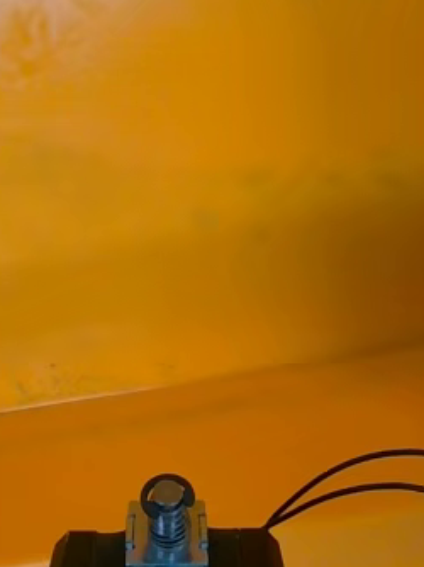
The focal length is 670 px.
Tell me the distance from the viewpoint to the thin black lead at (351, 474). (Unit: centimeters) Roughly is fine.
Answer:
19 centimeters
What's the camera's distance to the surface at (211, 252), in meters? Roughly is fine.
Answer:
0.21 meters
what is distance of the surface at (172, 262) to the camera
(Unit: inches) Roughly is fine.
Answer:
8 inches
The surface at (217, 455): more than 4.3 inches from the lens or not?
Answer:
yes
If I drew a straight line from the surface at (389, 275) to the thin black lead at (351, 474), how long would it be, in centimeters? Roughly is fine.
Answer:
6 centimeters
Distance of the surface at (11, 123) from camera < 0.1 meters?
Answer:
no
